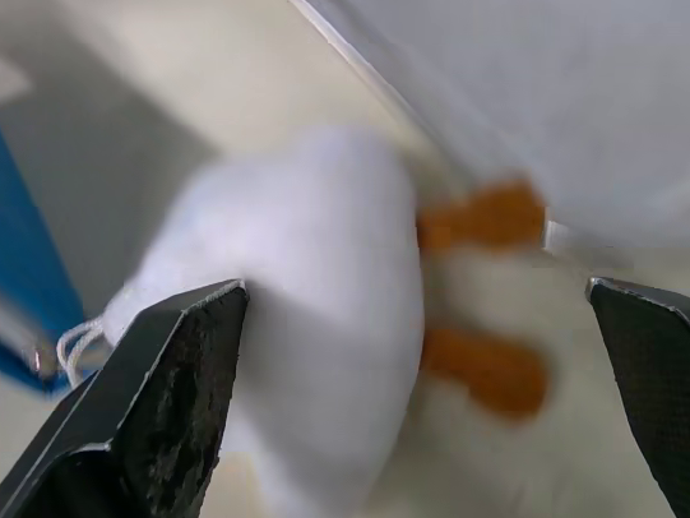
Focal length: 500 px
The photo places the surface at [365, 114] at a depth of 16.6 centimetres.
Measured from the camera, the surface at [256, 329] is 9.8 centimetres away.
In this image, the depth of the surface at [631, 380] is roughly 8.3 centimetres.
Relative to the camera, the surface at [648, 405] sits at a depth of 7.8 centimetres.
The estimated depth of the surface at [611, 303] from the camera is 9.1 centimetres.
